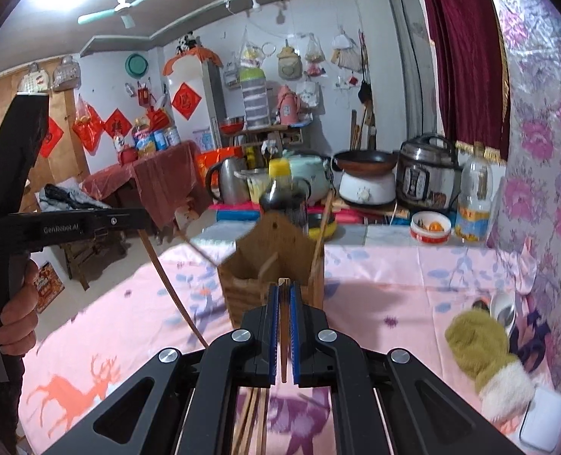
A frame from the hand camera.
Query: Order the point at (179,256) and the point at (314,419) by distance to the camera: which is closest? Reply in plain English.
Result: It looks like the point at (314,419) is nearer.
Query: Work out how far the point at (211,93) is from the camera's viewpoint. Round it. Reply in plain English.
Result: Somewhere near 2.11 m.
Query: From this vantage point, how far off is the point at (243,402)? Round it. Reply in plain English.
Result: Depth: 0.24 m.
Query: Along the viewing direction, how far away is the point at (160,207)? Round it. Reply in plain English.
Result: 1.71 m from the camera.
Query: How far into the scene is the point at (439,373), counting from the camera? Round it. Reply in plain English.
Result: Approximately 0.22 m.
Query: Can you tell how far the point at (276,172) is from the camera? Round it. Reply in plain English.
Result: Roughly 0.34 m from the viewpoint.
